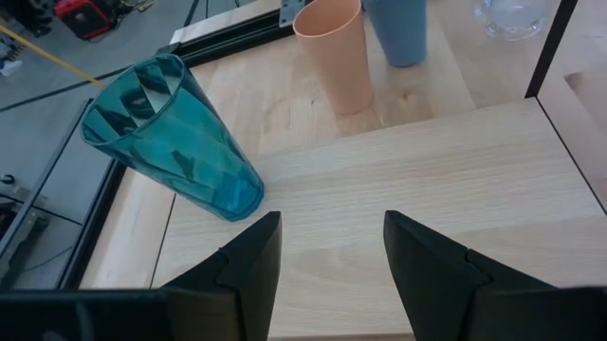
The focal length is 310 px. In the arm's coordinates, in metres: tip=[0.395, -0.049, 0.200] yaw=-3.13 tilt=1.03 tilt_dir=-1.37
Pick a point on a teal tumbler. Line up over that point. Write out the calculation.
Teal tumbler: at (153, 124)
Where the gripper would land: (384, 320)
Offset right in the picture ≈ -0.117 m
Offset up in the picture ≈ 0.094 m
Picture right, in the arm's axes = (cos(yaw), sin(yaw)) = (cos(-3.13), sin(-3.13)) = (-1.000, -0.012)
Picture up, in the arm's axes = (-sin(yaw), cos(yaw)) = (0.012, -1.000)
Move = offset right · picture right + offset up · picture up = -0.117 · (-1.000, -0.012) + 0.094 · (0.012, -1.000) = (0.118, -0.093) m
New position = tip + move = (0.395, -0.049) + (0.118, -0.093) = (0.513, -0.142) m
Length of the move = √(0.118² + (-0.093)²) = 0.150 m
Lined up to begin with (within 0.02 m)? 0.150 ≥ 0.02, so no
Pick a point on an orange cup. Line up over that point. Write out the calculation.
Orange cup: at (342, 70)
Where the gripper would land: (384, 320)
Offset right in the picture ≈ -0.003 m
Offset up in the picture ≈ 0.255 m
Picture right, in the arm's axes = (cos(yaw), sin(yaw)) = (cos(-3.13), sin(-3.13)) = (-1.000, -0.012)
Picture up, in the arm's axes = (-sin(yaw), cos(yaw)) = (0.012, -1.000)
Move = offset right · picture right + offset up · picture up = -0.003 · (-1.000, -0.012) + 0.255 · (0.012, -1.000) = (0.006, -0.255) m
New position = tip + move = (0.395, -0.049) + (0.006, -0.255) = (0.401, -0.304) m
Length of the move = √(0.006² + (-0.255)²) = 0.255 m
Lined up to begin with (within 0.02 m)? 0.255 ≥ 0.02, so no
